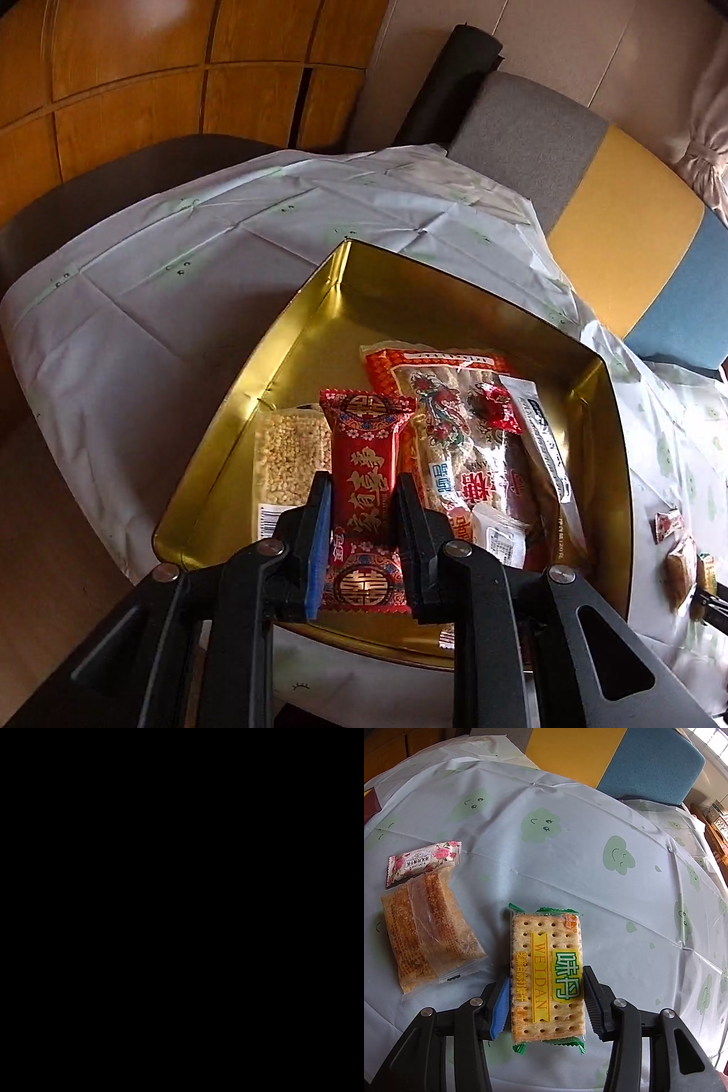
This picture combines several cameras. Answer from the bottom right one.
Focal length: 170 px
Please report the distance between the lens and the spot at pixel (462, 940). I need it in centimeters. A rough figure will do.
10cm
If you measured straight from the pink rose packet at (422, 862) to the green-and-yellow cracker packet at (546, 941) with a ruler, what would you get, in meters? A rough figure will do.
0.13m
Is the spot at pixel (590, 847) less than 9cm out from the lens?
no
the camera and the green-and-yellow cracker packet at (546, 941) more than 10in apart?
no
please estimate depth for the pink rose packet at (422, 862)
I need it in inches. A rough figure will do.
5in
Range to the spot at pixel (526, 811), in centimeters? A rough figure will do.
18cm
